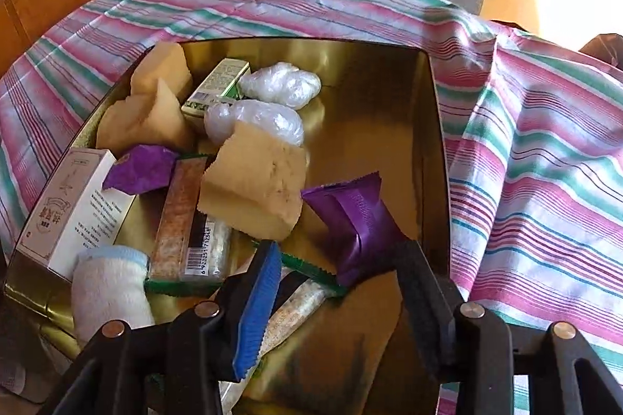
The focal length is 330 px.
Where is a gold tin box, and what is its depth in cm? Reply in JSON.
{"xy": [346, 387], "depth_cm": 15.2}
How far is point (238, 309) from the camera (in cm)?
7.7
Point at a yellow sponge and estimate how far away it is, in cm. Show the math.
Pixel: (253, 187)
Opposite edges: (213, 162), (301, 204)
Size in pixels = √((301 − 213)² + (204 − 162)²) = 98 px
Physical size ≈ 5.7 cm
Distance = focal length × physical size ÷ size in pixels = 330 × 5.7 ÷ 98 = 19.2 cm
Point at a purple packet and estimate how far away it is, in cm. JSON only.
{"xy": [364, 229], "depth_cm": 17.6}
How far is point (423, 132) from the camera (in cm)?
23.9
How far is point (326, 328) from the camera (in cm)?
17.4
